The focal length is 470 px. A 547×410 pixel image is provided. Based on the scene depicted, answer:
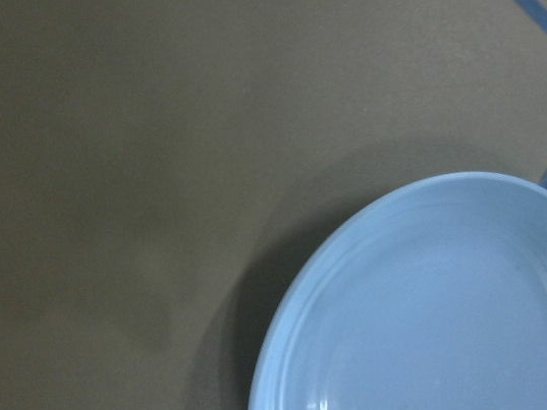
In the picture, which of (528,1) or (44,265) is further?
(528,1)

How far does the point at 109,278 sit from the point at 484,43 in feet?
0.670

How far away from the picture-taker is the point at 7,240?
177 mm

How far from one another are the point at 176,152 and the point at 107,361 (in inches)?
3.44

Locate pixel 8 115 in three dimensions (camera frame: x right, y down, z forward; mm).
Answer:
(-96, -32, 175)

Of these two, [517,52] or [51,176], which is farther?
[517,52]

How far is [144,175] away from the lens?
0.189 metres

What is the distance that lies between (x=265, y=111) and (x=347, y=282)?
0.082 metres

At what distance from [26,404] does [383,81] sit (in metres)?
0.197

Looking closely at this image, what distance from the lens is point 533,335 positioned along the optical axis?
0.800 ft

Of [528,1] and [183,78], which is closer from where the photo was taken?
[183,78]

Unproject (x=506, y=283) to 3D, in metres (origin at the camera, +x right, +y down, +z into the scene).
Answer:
(0.119, 0.040, 0.237)

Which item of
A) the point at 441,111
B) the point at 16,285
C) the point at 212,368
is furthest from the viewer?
the point at 441,111

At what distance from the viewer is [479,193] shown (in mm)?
210

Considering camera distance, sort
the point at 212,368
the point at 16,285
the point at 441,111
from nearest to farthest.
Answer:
1. the point at 16,285
2. the point at 212,368
3. the point at 441,111

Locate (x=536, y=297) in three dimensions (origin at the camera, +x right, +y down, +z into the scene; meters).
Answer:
(0.137, 0.048, 0.242)

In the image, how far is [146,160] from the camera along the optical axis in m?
0.189

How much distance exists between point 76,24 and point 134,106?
0.116 feet

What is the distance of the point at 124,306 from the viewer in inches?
7.48

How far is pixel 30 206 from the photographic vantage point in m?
0.178

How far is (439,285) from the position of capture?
22.6 cm

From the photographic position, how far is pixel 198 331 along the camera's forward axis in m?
0.198

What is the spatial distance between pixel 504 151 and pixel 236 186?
14.0 centimetres
